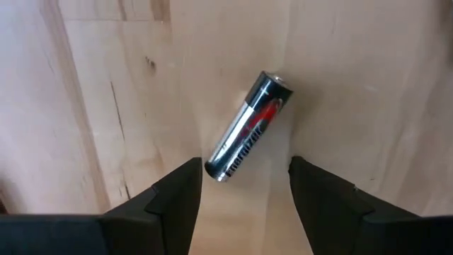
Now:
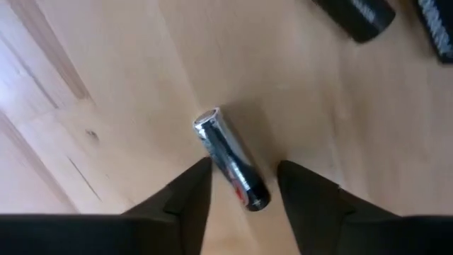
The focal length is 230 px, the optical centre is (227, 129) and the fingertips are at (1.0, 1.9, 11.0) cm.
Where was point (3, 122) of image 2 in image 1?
[51, 8]
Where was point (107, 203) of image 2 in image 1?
[130, 144]
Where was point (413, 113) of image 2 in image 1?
out of view
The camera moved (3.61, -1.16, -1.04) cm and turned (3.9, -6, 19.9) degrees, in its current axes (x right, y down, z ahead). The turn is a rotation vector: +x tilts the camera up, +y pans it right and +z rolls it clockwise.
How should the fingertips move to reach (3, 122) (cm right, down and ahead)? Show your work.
In image 1: (51, 8)
Lens distortion: small
With the camera's turn undone = (51, 8) rotated by (-3.9, 6, -19.9) degrees = (65, 91)
Disparity in x = 65 - 3 = 62 px
Pixels from centre = 65 - 227 = -162 px
Depth = (focal length · move right - pixels from centre · move ahead) / disparity = (230 · 3.61 - (-162) · (-1.04)) / 62 = (830.3 - 168.48) / 62 = 661.82 / 62 = 10.7 cm
Right of the camera ≈ -10.6 cm
Down from the camera ≈ -0.3 cm
From the fingertips = (right, down, depth) - fingertips = (-10.6, -0.3, 10.7) - (1.0, 1.9, 11.0) = (-11.6, -2.2, -0.3) cm
Is that point where the fingertips would close? no
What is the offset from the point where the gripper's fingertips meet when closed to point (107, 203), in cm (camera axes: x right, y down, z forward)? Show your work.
In image 1: (130, 144)
Lens distortion: small
With the camera's turn undone = (130, 144) rotated by (-3.9, 6, -19.9) degrees = (169, 186)
Disparity in x = 169 - 107 = 62 px
Pixels from centre = 169 - 227 = -58 px
Depth = (focal length · move right - pixels from centre · move ahead) / disparity = (230 · 3.61 - (-58) · (-1.04)) / 62 = (830.3 - 60.32) / 62 = 769.98 / 62 = 12.4 cm
Right of the camera ≈ -6.6 cm
Down from the camera ≈ 4.1 cm
From the fingertips = (right, down, depth) - fingertips = (-6.6, 4.1, 12.4) - (1.0, 1.9, 11.0) = (-7.6, 2.2, 1.4) cm
Is that point where the fingertips would close? no
